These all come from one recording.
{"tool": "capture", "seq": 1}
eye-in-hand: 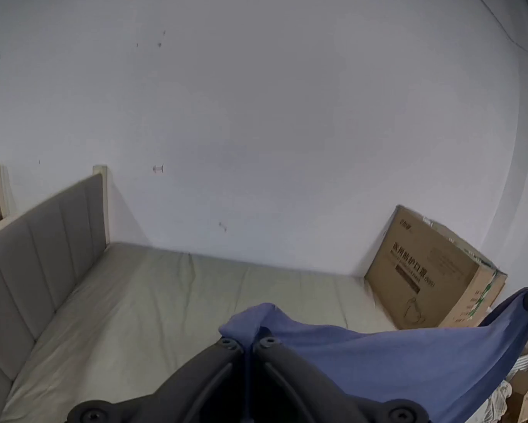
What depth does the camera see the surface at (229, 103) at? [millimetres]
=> approx. 827 millimetres
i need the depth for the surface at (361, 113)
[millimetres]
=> approx. 904 millimetres
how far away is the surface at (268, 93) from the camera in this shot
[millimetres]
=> approx. 832 millimetres
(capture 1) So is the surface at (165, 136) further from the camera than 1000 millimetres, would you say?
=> nope
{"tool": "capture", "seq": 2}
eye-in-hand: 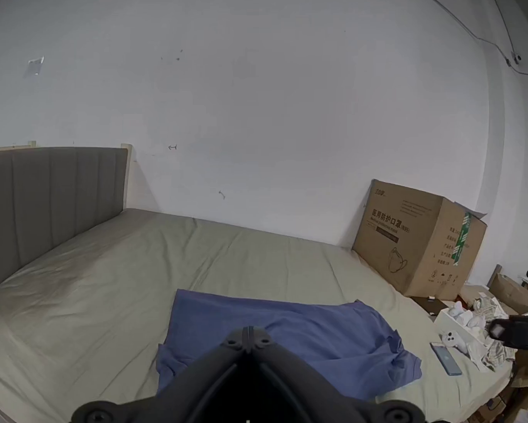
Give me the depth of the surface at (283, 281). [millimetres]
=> approx. 743 millimetres
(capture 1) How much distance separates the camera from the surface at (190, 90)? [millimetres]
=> approx. 782 millimetres
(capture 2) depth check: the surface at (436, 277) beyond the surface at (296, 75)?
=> nope
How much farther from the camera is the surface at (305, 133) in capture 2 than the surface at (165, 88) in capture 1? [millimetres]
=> 471 millimetres
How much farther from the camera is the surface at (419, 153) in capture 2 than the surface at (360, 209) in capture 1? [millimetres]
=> 247 millimetres
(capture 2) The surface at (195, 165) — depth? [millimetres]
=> approx. 1192 millimetres
